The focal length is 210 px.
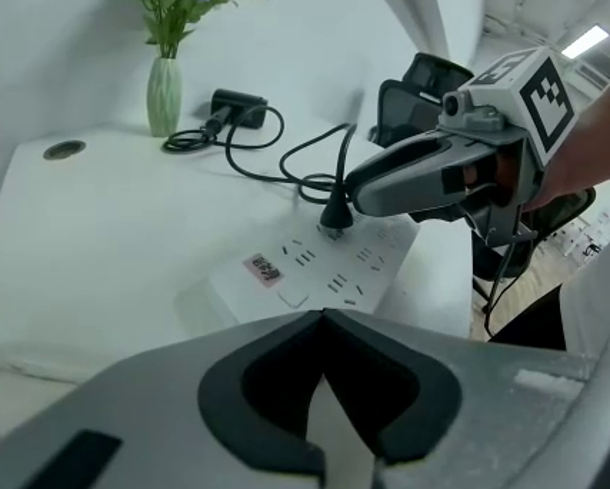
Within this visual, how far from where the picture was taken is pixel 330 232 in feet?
0.62

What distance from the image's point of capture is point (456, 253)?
0.882 feet

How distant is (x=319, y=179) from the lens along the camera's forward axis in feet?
1.07

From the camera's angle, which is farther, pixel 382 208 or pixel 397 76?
pixel 397 76

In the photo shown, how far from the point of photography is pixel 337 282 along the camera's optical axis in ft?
0.50

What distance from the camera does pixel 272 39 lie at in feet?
1.35

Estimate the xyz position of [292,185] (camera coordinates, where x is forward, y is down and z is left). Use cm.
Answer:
(29.4, -8.3, 1.9)

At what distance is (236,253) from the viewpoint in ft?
0.62

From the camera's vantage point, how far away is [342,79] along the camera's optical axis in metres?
0.71

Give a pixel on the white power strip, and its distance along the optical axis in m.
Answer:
[316,268], 0.157 m

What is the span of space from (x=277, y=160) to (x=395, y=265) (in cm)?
26.4

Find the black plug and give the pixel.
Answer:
[332,216]

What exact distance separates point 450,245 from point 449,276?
0.08 metres

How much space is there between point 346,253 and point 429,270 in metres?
0.12

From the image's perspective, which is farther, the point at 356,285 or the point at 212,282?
the point at 356,285

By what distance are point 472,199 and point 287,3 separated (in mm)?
658

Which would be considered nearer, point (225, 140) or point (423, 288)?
point (423, 288)

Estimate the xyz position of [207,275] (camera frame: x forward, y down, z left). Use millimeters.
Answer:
(167, 26, 76)

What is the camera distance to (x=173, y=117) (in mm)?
293
